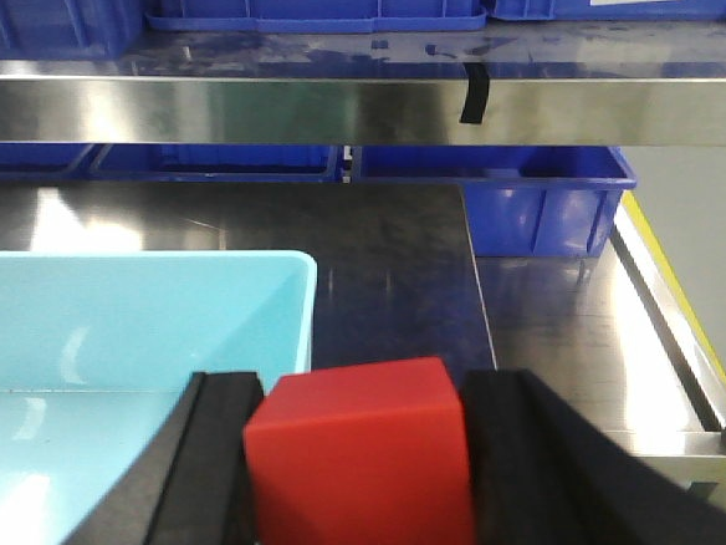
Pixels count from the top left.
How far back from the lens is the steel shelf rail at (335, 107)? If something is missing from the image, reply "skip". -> 50.8 cm.
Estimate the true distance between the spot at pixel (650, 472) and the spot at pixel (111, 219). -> 52.0 cm.
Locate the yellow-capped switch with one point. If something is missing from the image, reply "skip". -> skip
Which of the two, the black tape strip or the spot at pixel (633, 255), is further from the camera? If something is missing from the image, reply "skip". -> The spot at pixel (633, 255).
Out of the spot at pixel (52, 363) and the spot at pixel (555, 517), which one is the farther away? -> The spot at pixel (52, 363).
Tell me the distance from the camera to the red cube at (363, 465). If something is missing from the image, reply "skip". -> 9.4 cm.
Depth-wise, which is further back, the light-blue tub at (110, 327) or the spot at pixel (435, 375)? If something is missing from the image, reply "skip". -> The light-blue tub at (110, 327).
